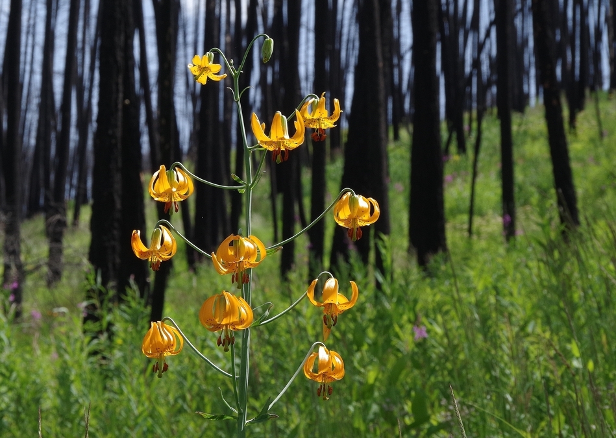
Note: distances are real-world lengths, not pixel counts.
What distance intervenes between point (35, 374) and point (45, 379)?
27 centimetres

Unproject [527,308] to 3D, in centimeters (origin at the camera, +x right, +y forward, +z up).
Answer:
(148, 365, -60)

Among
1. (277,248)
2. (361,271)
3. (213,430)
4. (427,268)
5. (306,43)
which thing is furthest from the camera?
(306,43)

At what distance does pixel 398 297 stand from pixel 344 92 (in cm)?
3020

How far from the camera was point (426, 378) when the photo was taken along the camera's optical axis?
326 centimetres

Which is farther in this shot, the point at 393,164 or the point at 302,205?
the point at 393,164

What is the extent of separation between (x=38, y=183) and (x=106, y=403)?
96.3ft

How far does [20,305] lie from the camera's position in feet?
28.9

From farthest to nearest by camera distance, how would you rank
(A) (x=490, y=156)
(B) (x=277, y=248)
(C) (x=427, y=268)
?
1. (A) (x=490, y=156)
2. (C) (x=427, y=268)
3. (B) (x=277, y=248)

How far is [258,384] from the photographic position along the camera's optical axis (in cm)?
294

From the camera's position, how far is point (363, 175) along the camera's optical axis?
286 inches

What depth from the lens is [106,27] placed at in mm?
5918

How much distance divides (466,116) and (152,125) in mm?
24081

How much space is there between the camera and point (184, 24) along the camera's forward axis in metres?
28.6

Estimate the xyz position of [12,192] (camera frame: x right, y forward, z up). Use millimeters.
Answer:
(-5838, 10680, 525)

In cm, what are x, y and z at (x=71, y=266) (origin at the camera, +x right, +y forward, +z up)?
(-451, 1031, -90)

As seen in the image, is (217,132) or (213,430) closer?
(213,430)

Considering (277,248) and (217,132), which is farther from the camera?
(217,132)

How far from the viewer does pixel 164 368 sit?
141 cm

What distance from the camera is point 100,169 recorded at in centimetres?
595

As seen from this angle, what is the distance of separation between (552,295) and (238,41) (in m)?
12.7

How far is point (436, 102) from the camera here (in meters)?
7.21

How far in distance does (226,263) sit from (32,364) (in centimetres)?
459
